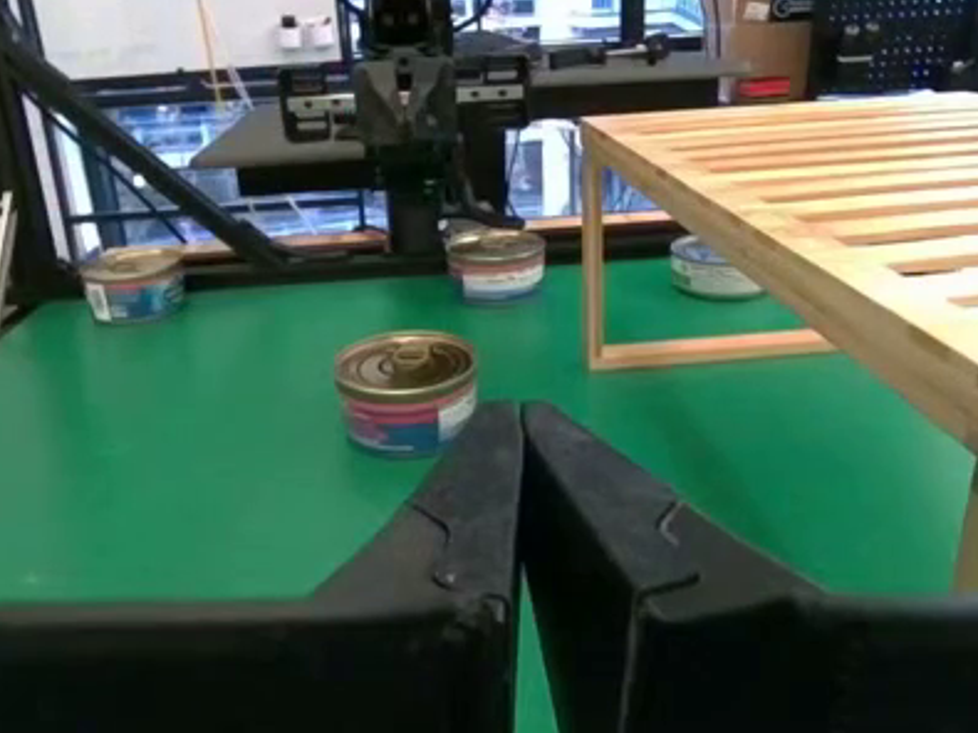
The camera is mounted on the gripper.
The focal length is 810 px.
The estimated width of the tin at (409, 370) is 7.8 centimetres.
